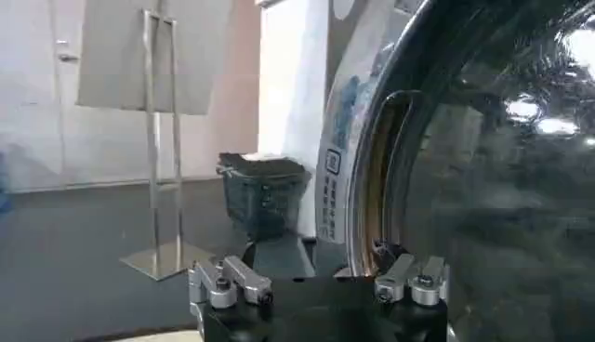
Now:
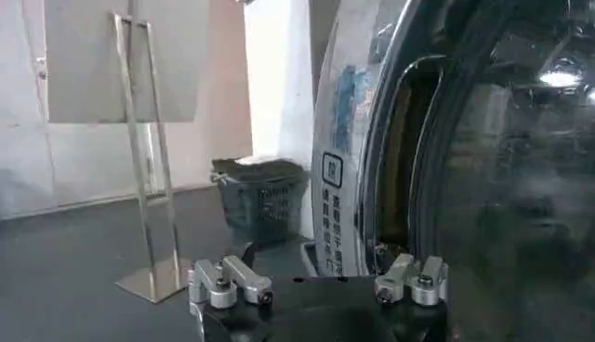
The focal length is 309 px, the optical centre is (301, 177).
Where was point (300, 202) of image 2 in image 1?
[300, 201]
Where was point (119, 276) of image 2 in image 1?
[124, 254]
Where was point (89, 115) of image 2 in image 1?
[113, 102]
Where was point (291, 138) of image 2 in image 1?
[295, 138]
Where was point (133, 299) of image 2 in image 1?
[137, 276]
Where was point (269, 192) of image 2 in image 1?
[270, 189]
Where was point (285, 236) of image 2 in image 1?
[282, 231]
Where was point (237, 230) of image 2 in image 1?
[238, 222]
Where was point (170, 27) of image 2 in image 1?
[193, 25]
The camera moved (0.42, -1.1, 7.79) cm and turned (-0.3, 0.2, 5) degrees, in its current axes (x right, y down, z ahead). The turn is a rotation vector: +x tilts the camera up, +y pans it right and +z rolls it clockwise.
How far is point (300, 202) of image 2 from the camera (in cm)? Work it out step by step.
In image 1: (300, 201)
Lens distortion: small
Corrected for the turn = (300, 201) rotated by (0.3, -0.2, -5) degrees = (301, 199)
Disparity in y = 199 − 202 = -3 px, too small to triangulate
Depth ≈ 164.8 cm
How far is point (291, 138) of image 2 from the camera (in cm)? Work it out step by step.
In image 1: (295, 138)
Lens distortion: small
Corrected for the turn = (295, 138) rotated by (0.3, -0.2, -5) degrees = (290, 137)
Disparity in x = 290 − 291 = -1 px, too small to triangulate
Depth ≈ 173.9 cm
